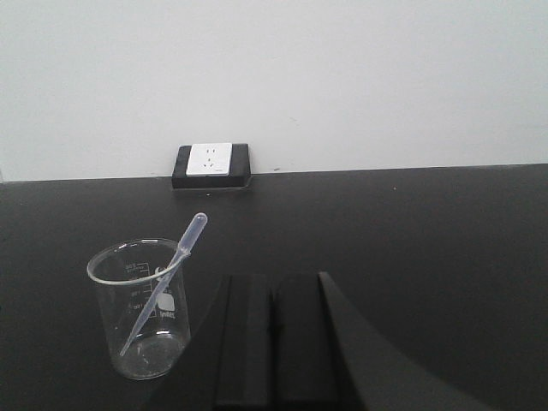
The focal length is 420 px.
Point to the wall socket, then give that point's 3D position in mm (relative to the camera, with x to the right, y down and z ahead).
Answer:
[211,163], at (-122, -57, 842)

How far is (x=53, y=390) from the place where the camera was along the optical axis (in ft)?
1.16

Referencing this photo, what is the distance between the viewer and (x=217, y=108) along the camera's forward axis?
86.0 cm

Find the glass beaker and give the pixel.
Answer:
(167,330)

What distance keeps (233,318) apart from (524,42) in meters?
0.88

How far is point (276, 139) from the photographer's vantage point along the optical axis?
87.3cm

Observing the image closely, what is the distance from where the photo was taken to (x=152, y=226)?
66.7 cm

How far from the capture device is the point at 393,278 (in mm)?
483

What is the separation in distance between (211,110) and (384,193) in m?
0.38

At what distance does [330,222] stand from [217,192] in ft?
0.85

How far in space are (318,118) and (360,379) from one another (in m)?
0.81

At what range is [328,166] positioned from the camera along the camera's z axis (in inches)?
34.83

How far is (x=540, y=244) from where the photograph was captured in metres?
0.54

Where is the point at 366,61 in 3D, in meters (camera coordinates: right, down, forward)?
(0.177, -0.248, 0.807)

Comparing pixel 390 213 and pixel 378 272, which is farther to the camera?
pixel 390 213

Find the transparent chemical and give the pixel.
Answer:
(161,287)

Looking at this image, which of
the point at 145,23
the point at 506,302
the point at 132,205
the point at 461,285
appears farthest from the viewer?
the point at 145,23

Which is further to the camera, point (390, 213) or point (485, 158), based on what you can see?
point (485, 158)

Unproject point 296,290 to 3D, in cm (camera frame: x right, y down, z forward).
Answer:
(0.6, 2.5, 10.6)

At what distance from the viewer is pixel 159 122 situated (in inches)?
34.63
